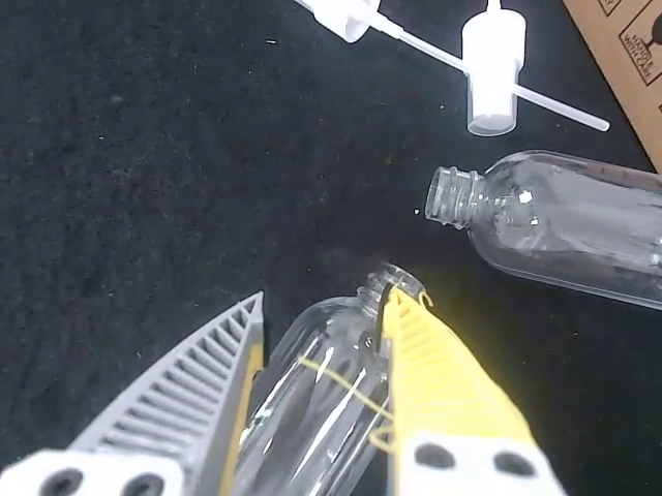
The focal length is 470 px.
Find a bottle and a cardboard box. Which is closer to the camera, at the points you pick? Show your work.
Bottle: pixel (573, 222), depth ≈ 13.9 cm
Cardboard box: pixel (622, 30), depth ≈ 17.9 cm
Comparison: 13.9 < 17.9
Closer to the camera: bottle
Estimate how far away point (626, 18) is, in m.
0.17
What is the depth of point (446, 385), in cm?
9.5
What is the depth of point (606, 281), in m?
0.14
